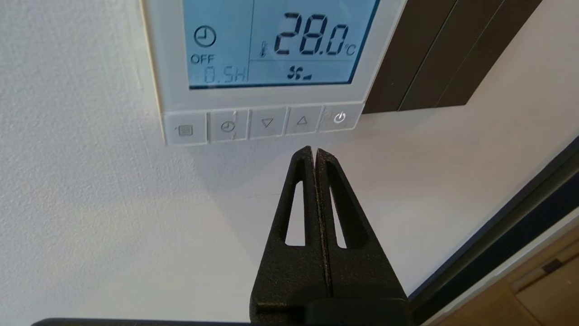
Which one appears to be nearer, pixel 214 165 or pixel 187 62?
pixel 187 62

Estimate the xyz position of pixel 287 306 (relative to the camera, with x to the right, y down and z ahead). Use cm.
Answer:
(-0.1, 3.5, 7.3)

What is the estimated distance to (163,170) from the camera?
0.468 ft

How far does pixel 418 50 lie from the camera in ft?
0.430

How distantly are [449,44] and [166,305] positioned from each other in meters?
0.265

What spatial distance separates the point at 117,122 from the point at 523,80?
246mm

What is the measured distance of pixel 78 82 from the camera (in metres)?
0.102

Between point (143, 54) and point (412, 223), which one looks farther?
point (412, 223)

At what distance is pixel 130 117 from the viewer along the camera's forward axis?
118mm

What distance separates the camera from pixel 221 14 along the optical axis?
0.288 ft

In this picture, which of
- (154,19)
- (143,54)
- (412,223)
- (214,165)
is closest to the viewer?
(154,19)

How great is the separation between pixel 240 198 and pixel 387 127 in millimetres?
100

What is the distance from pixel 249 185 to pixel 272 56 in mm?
88

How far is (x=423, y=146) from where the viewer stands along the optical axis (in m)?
0.211

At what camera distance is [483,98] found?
0.195 m

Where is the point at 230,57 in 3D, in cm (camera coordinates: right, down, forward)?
(-2.0, -3.7, 9.9)

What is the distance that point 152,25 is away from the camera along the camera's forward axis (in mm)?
83

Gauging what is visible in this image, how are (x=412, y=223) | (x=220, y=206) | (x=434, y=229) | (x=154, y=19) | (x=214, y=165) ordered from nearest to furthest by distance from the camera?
(x=154, y=19) → (x=214, y=165) → (x=220, y=206) → (x=412, y=223) → (x=434, y=229)

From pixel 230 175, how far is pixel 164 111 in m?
0.064

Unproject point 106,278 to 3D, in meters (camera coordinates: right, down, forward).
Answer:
(-0.118, 0.071, 0.186)

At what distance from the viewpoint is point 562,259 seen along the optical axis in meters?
1.233

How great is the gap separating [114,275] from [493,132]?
29.6 cm

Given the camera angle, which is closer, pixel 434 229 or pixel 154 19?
pixel 154 19
